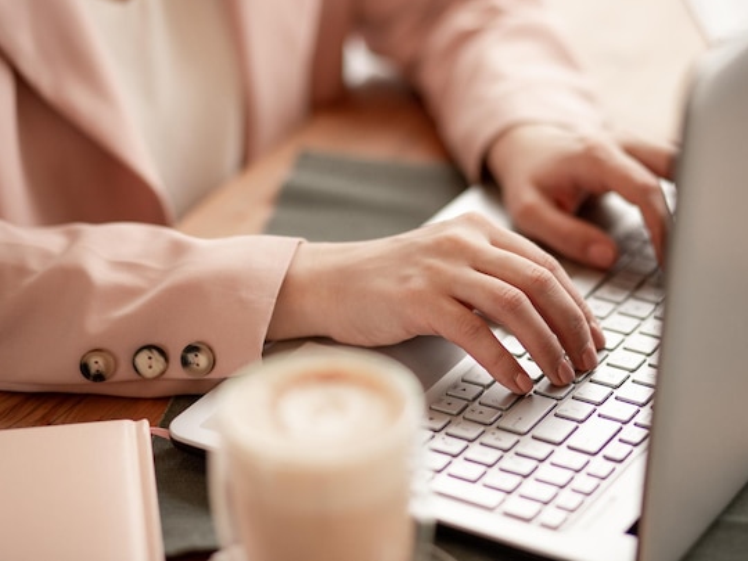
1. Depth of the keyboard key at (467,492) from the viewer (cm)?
85.6 cm.
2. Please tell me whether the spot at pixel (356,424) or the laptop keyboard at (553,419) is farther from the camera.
The laptop keyboard at (553,419).
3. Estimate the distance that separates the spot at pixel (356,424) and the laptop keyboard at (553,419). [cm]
21.4 cm.
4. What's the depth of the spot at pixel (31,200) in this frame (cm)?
114.0 cm.
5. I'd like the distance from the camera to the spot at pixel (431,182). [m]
1.248 m.
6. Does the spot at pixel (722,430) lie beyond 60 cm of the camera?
Yep.
